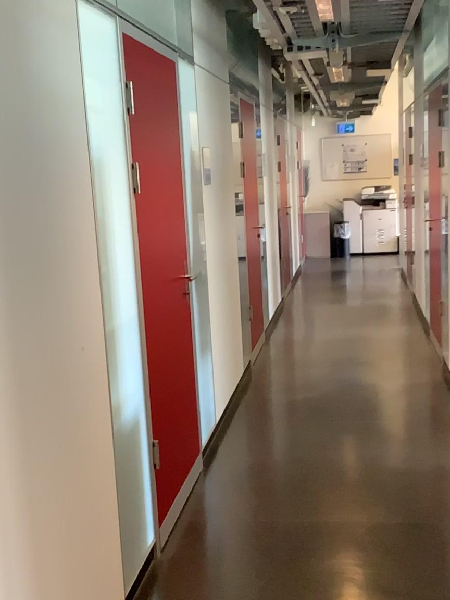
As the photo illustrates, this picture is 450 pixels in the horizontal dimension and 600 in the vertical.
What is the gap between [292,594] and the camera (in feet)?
10.1

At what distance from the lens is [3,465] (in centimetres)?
203

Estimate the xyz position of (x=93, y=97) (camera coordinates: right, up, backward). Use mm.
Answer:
(-438, 676, -2801)

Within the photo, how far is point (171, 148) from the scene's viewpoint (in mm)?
3908

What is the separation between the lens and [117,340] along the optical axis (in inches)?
117

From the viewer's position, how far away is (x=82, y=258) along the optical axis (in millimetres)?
2647

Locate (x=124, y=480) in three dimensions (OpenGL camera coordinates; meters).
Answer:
(-0.36, -0.66, -3.02)

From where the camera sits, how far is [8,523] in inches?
80.4

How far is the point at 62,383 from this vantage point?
8.03ft

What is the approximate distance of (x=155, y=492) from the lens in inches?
139

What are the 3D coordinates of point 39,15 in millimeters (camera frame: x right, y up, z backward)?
(-520, 795, -2352)

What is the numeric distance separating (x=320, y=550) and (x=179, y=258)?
1.49 m

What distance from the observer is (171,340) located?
381cm
